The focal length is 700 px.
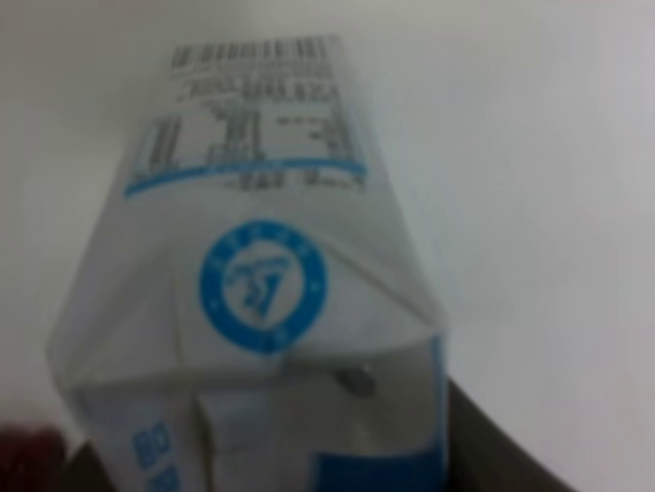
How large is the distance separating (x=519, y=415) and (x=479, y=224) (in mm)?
85

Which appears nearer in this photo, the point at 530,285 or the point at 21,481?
the point at 530,285

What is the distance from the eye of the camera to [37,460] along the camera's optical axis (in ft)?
1.038

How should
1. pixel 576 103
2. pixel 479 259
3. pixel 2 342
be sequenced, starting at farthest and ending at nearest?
pixel 2 342
pixel 479 259
pixel 576 103

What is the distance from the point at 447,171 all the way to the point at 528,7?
5.7 cm

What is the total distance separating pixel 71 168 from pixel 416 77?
0.128 metres

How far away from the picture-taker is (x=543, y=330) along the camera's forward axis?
266 mm

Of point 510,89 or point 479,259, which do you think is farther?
point 479,259

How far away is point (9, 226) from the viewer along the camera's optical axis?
27.1 centimetres

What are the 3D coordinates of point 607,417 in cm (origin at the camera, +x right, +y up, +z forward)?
(11.0, -6.7, 27.9)

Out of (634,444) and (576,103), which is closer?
(576,103)

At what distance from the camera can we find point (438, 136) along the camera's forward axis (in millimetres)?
239

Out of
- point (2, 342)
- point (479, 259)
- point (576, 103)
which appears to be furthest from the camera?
point (2, 342)

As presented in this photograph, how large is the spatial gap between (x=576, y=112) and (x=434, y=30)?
53mm

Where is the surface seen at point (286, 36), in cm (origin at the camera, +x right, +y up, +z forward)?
(-1.4, 6.8, 23.1)

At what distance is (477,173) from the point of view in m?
0.243

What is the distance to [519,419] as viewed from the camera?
284 millimetres

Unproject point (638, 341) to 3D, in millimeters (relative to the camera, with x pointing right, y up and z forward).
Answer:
(115, -35, 264)

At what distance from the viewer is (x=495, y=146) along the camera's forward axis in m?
0.239

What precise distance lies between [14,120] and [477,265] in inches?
6.83

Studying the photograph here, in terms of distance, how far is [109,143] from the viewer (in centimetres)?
25.3

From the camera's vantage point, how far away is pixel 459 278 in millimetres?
261
